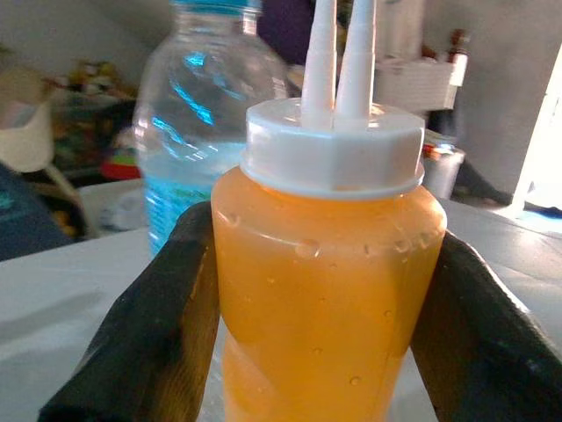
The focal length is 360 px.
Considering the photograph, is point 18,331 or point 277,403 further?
point 18,331

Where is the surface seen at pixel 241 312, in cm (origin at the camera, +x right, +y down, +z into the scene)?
(-0.8, 2.2, 7.3)

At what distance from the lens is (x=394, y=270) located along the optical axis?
6.2cm

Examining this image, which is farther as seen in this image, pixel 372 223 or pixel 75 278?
pixel 75 278

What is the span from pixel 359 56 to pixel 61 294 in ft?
0.973

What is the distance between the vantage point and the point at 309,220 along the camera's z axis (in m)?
0.061

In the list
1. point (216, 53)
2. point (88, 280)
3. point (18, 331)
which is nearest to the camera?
point (216, 53)

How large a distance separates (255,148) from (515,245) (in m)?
0.462

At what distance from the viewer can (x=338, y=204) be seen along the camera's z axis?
0.062m

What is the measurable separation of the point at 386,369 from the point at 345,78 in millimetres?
62

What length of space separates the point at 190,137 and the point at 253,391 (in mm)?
74

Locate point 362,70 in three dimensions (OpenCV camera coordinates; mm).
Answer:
(14, -24, 61)

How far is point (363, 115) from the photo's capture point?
0.205 feet

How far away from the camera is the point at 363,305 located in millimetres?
65

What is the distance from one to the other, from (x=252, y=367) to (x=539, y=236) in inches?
20.09

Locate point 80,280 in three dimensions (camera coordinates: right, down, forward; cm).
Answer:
(-16.6, 6.0, 29.3)

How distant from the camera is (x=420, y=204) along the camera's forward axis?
0.068m

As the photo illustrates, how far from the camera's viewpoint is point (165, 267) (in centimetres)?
6.5

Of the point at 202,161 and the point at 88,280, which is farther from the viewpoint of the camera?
the point at 88,280

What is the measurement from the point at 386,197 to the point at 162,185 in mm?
77

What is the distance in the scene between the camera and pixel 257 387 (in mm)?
80

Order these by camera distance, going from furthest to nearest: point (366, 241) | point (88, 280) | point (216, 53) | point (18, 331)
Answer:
point (88, 280) → point (18, 331) → point (216, 53) → point (366, 241)

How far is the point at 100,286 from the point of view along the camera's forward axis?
286 mm
